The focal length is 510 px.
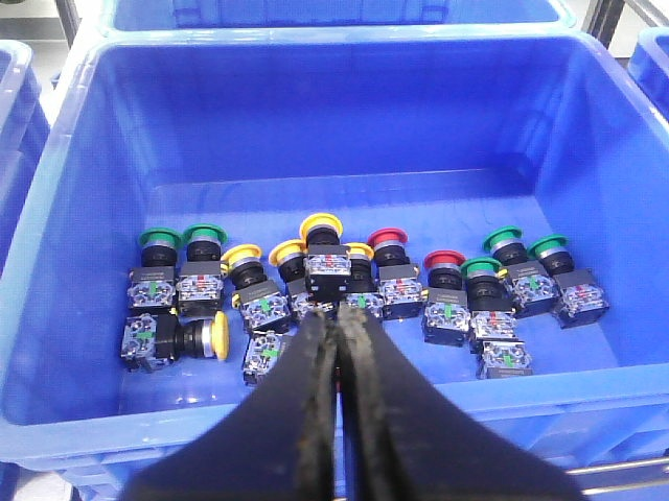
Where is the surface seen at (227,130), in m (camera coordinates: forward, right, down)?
(0.485, -0.102, -0.091)

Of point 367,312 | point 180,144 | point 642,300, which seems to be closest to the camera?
point 367,312

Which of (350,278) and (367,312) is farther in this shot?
(350,278)

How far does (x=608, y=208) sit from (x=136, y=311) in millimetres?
392

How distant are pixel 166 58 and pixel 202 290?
19.1cm

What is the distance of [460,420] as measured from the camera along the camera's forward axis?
7.4 centimetres

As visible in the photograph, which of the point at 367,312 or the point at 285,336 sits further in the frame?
the point at 285,336

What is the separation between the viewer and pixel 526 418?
268 mm

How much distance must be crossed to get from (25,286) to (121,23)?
0.293 meters

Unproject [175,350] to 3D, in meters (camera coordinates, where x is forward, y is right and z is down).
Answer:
(0.392, -0.122, 0.094)

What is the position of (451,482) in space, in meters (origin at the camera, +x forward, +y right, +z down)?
(0.055, 0.012, 0.027)

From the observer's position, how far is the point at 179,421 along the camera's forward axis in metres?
0.225

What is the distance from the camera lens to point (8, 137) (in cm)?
35.1

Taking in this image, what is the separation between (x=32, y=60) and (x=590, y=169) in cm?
46.2

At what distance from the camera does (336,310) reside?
1.382ft

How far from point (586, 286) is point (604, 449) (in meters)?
0.149

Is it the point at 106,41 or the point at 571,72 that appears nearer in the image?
the point at 106,41

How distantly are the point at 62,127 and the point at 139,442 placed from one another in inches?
8.69

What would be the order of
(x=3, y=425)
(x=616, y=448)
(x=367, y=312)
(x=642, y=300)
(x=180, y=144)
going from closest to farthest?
(x=367, y=312) < (x=3, y=425) < (x=616, y=448) < (x=642, y=300) < (x=180, y=144)

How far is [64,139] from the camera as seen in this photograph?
33.4 centimetres

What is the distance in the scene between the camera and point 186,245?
462 mm

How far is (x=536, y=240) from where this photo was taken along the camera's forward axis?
46.7 centimetres

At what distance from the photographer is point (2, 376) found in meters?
0.236
